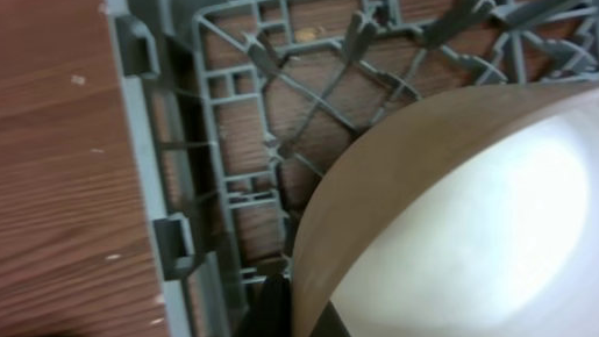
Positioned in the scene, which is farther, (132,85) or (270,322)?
(132,85)

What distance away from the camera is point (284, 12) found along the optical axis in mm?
247

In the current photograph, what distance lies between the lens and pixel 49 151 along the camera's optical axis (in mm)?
276

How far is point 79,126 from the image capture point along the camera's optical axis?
0.27 m

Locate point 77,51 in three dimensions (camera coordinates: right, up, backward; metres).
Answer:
(-0.163, 0.086, -0.269)

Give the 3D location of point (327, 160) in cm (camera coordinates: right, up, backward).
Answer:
(1.9, 0.5, -26.4)

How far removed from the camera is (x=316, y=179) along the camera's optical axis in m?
0.27

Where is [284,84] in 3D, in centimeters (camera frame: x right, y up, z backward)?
(-1.1, 5.9, -26.0)

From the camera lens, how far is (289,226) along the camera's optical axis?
266 millimetres

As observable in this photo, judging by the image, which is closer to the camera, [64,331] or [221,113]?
[221,113]

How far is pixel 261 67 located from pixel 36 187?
7.63 inches

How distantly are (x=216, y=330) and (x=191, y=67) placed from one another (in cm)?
16.2

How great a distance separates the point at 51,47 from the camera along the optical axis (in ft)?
0.88

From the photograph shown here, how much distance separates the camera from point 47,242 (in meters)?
0.28

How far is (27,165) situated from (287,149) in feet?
0.65

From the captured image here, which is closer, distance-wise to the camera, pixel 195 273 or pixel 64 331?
pixel 195 273

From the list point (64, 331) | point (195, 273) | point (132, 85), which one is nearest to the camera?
point (132, 85)

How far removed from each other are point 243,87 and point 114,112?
9.9 centimetres

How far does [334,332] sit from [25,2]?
327 mm

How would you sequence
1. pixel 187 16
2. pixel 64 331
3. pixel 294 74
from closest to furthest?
pixel 187 16 → pixel 294 74 → pixel 64 331

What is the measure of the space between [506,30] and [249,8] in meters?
0.17

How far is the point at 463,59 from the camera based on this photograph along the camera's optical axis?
9.76 inches

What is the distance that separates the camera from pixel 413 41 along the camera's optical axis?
25.5 centimetres
